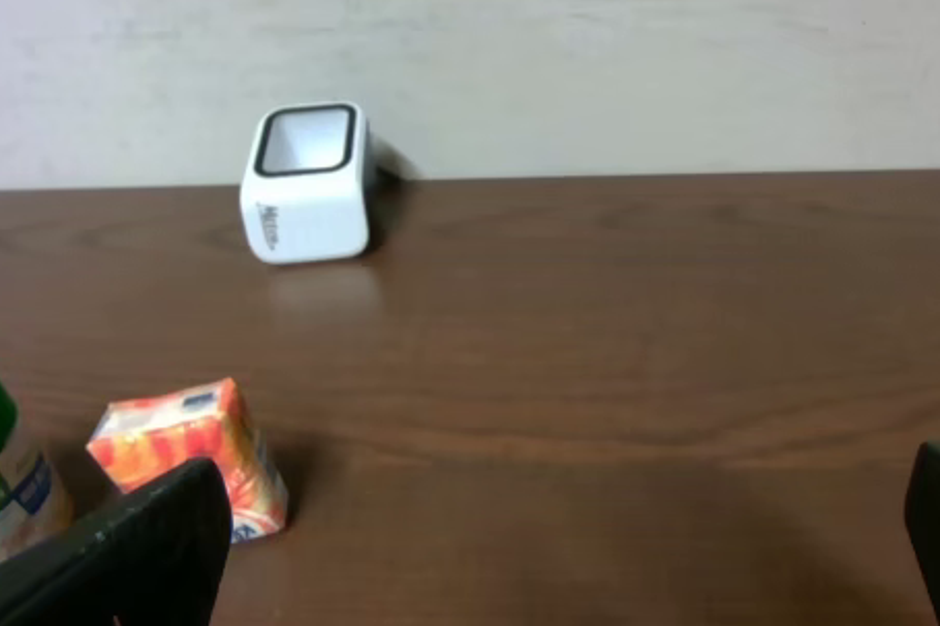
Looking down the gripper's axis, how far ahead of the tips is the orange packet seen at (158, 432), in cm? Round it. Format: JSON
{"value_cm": 13}
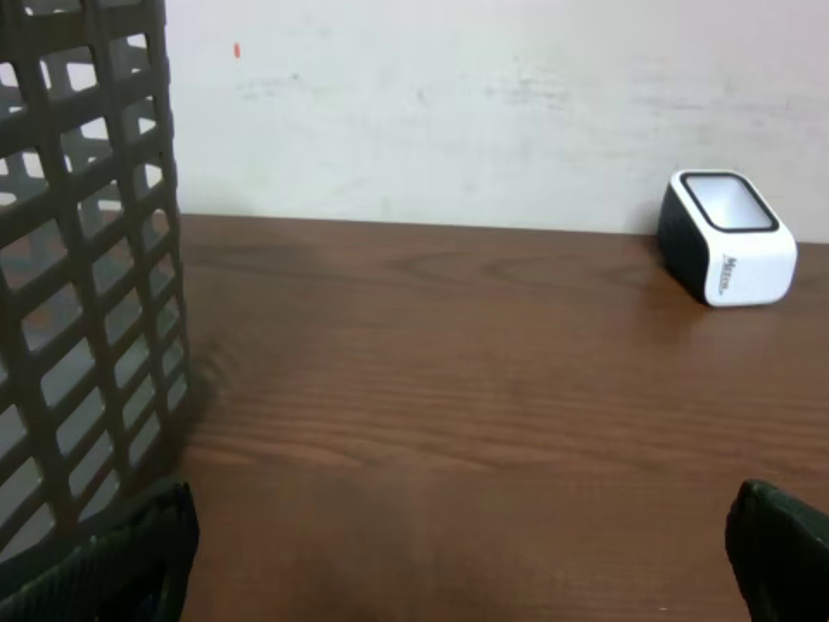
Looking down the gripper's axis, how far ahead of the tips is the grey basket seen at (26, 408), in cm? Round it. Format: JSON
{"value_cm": 7}
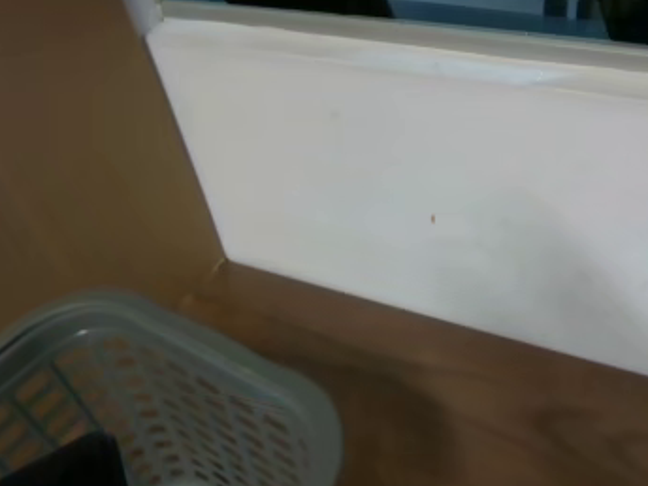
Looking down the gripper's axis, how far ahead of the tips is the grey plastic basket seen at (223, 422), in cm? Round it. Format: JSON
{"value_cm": 32}
